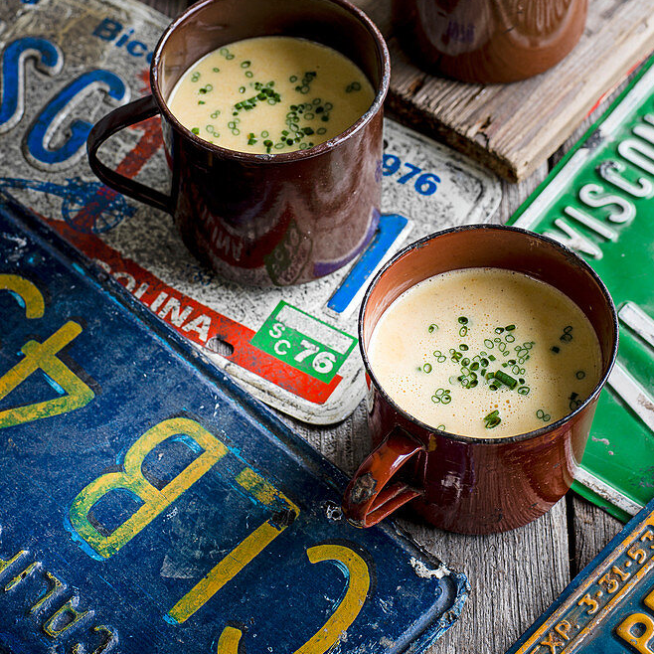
What's the brown ceramic mug at pixel (469, 460)'s width in cm?
Approximately 8.5 cm.

Work out how far the mug rim at pixel (542, 244) is from the camera's viewpoint. Measure in cm.
Approximately 66.7 cm.

Would you mind estimating how wide the mug handle at pixel (110, 173) is in cm?
Approximately 3.5 cm.

From the image, estimate how long the creamy yellow soup at pixel (485, 353) really is. Measure in cm.
Approximately 9.0 cm.

Depth estimate for the creamy yellow soup at pixel (485, 353), please. Measure in cm.
Approximately 66.1 cm.

Does the mug rim at pixel (542, 244) fit in 4.7 cm of space side to side?
No.

